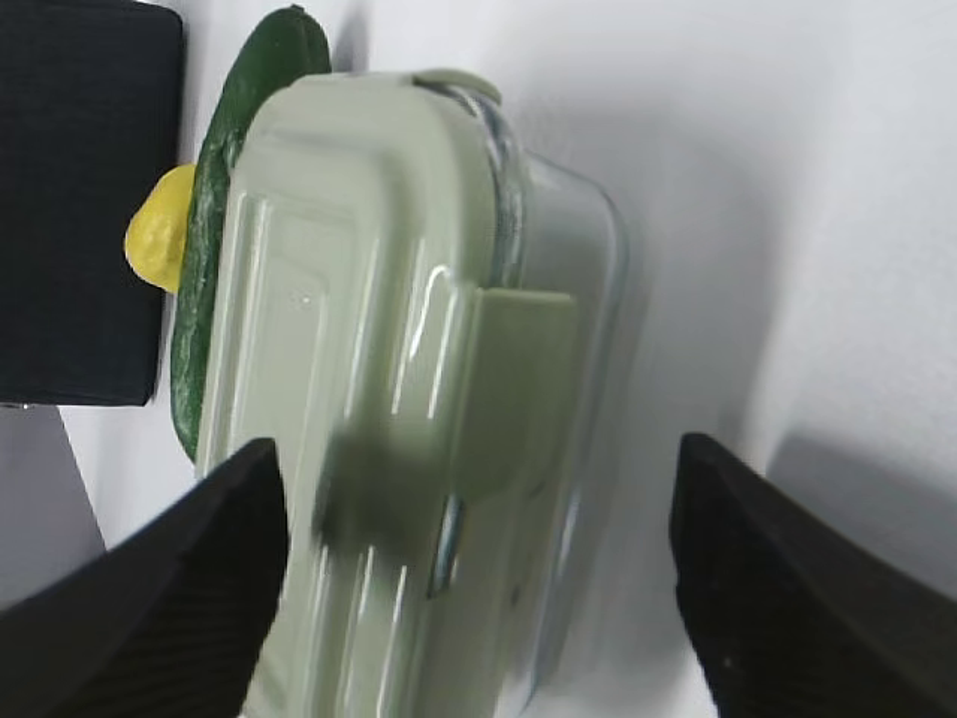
Relative to the lemon, is a rightward gripper move in the camera view a move toward or away from it?
away from
If this photo were printed and then turned round through a half circle, which side would the cucumber be on, left or right?
right
Ignoring the half of the frame that the lemon is missing from, which half remains to look at, left or right?
left
